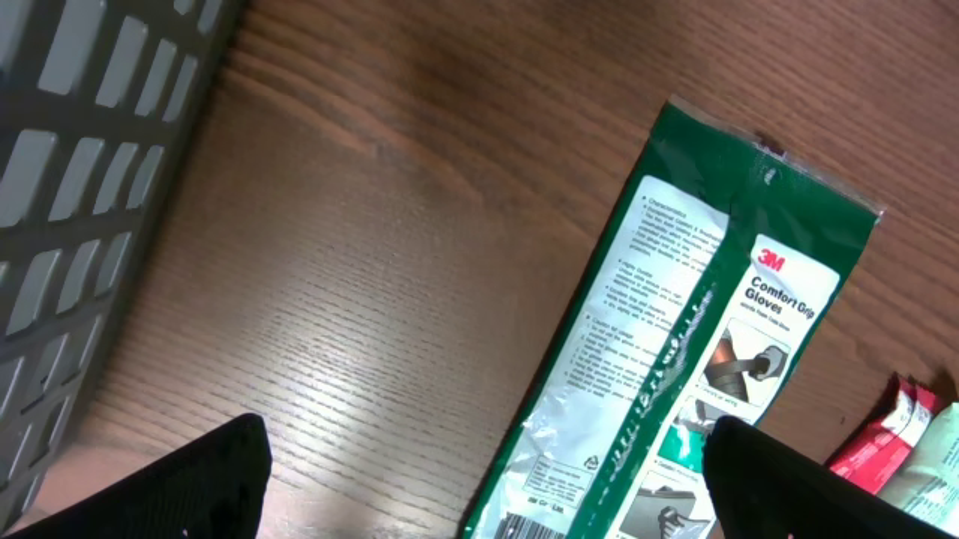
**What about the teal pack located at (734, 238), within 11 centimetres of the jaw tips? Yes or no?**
no

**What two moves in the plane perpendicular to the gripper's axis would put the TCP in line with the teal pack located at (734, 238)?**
right by 13.3 centimetres, down by 2.5 centimetres

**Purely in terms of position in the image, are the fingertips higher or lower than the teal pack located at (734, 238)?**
lower

